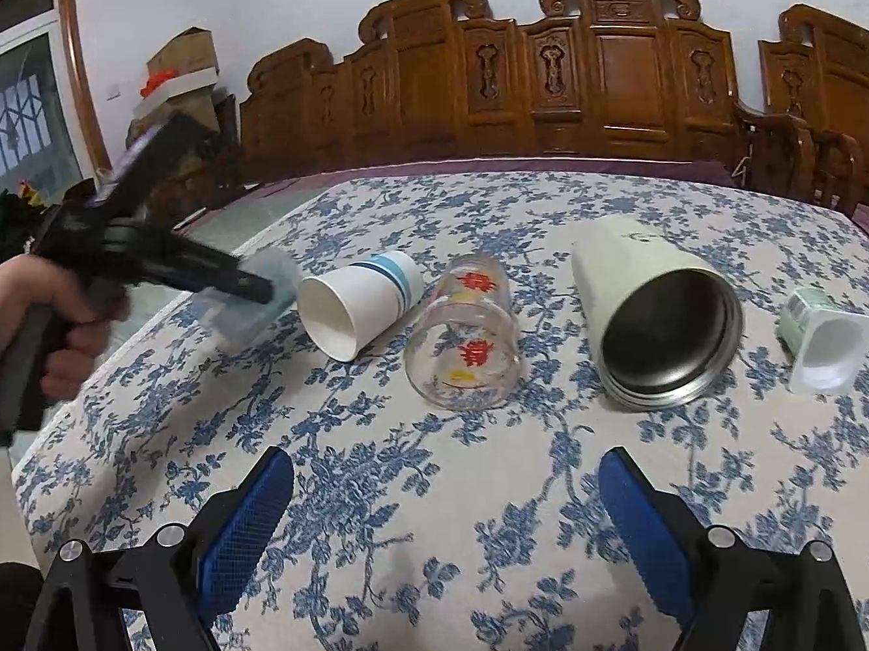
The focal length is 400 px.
For the white paper cup at (348, 306), the width is 58 mm.
The span of the white paper cup at (348, 306) along its longest direction is 102 mm.
The camera is separated from the white paper cup at (348, 306) by 264 mm.
Measured in 3D, the distance from the white paper cup at (348, 306) to the blue-flowered cloth at (446, 588) is 185 mm.
